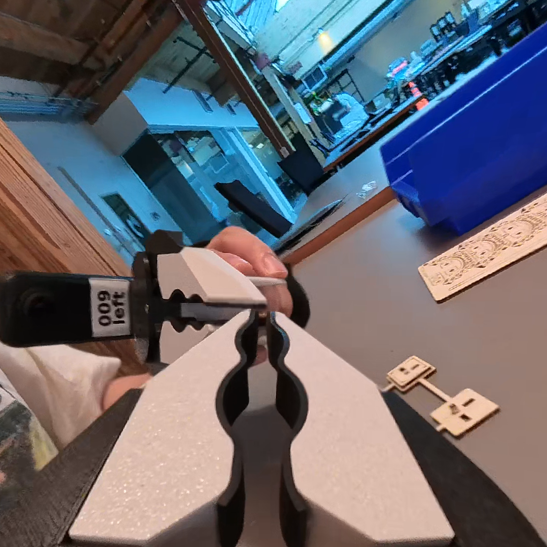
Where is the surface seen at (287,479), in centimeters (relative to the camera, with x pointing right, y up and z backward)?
(0.3, -3.8, -6.8)

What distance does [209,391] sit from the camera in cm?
9.0

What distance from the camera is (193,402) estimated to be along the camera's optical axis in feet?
0.281

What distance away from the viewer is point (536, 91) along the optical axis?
0.376 metres

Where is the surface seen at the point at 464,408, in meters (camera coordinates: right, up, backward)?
(0.101, -0.073, -0.204)

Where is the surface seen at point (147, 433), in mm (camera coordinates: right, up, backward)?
(-26, -33, -77)

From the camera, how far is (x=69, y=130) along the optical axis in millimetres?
5052

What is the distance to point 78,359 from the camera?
1.428 feet

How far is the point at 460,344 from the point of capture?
0.857ft

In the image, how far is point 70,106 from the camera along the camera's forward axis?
16.122ft

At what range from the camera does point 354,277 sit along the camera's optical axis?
524mm

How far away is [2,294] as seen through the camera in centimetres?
22.1

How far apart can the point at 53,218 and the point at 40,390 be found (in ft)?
2.017
